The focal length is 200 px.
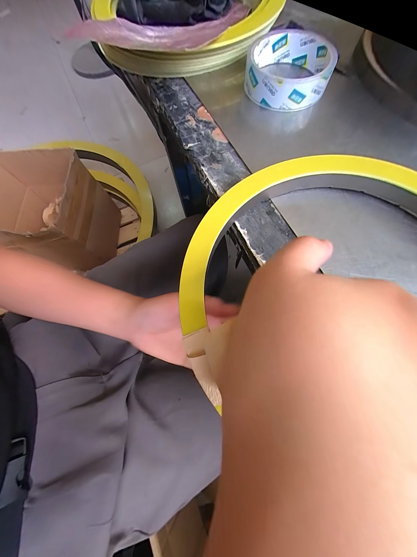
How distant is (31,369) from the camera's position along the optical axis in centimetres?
23.8

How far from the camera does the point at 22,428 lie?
8.26 inches

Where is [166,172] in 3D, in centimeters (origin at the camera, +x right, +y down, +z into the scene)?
(-23.4, -58.1, 109.8)

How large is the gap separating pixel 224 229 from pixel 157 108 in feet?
0.629

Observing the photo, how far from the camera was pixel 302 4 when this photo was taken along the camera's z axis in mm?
294

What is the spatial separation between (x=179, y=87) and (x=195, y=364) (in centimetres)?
29.4

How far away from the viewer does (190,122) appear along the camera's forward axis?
21.2cm

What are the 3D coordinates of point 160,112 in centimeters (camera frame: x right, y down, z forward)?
(-5.5, -19.2, 23.0)

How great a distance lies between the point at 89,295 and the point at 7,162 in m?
0.818

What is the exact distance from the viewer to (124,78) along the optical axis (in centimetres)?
45.8

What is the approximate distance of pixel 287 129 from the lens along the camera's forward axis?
9.36 inches

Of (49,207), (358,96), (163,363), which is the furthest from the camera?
(49,207)

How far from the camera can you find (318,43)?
21.1cm

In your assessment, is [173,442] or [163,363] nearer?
[173,442]

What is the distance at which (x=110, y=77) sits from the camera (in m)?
1.252

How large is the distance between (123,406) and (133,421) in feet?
0.107

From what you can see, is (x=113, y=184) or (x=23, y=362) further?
(x=113, y=184)

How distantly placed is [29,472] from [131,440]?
0.105m

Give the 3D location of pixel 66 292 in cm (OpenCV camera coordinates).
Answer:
(-17.5, 1.7, 24.6)

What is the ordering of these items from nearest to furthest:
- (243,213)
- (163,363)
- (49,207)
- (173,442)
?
(243,213) → (173,442) → (163,363) → (49,207)

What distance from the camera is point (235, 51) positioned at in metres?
0.223

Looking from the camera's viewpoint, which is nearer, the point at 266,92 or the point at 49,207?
the point at 266,92

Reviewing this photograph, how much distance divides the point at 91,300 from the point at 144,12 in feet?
1.173
